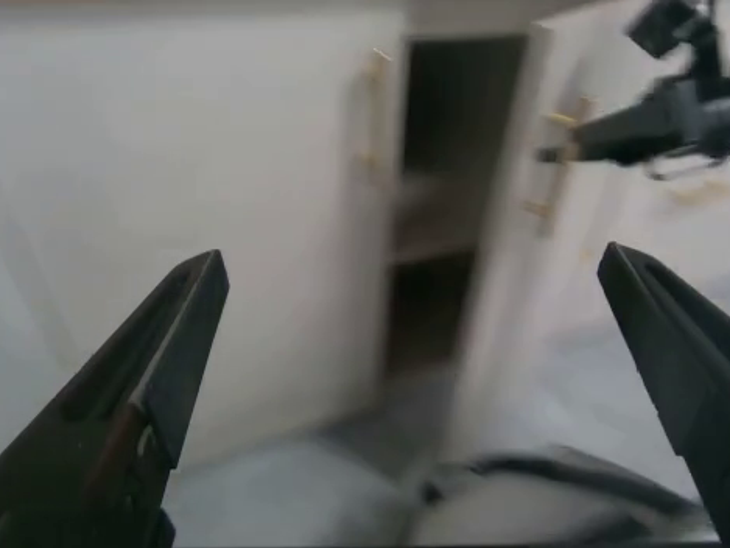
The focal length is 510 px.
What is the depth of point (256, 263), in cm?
59.2
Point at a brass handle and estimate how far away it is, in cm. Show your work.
Location: (382, 59)
Edges: (368, 170), (380, 50)
Size in the image = √((380 − 368)² + (170 − 50)²) = 121 px
True size ≈ 12.9 cm
Depth = focal length × true size ÷ size in the image = 510 × 12.9 ÷ 121 = 54.4 cm
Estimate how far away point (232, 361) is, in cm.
67.9
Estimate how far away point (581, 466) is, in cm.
65.6
